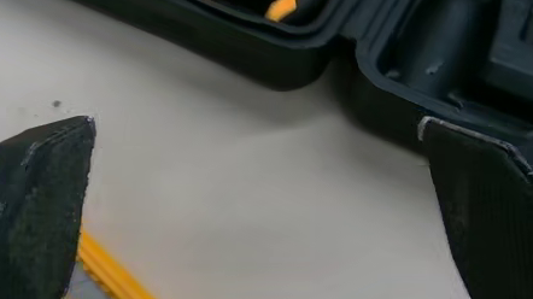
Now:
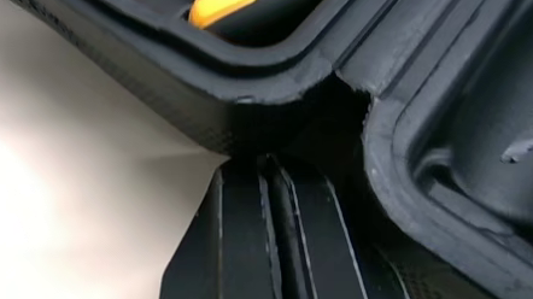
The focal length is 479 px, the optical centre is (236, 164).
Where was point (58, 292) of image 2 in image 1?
[270, 171]
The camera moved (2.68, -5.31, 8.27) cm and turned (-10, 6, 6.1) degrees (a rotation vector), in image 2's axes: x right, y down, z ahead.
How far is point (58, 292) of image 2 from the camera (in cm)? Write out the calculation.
In image 1: (270, 171)
Lens distortion: small
With the camera's turn undone = (270, 171) rotated by (10, -6, -6.1) degrees = (216, 86)
Shift in y = 86 - 292 = -206 px
Pixels from centre = 86 - 164 = -78 px
Depth = (focal length * move down - pixels from centre * move ahead) / shift = (479 * (-5.31) - (-78) * 8.27) / (-206) = (-2543.49 - (-645.06)) / (-206) = -1898.43 / (-206) = 9.2 cm
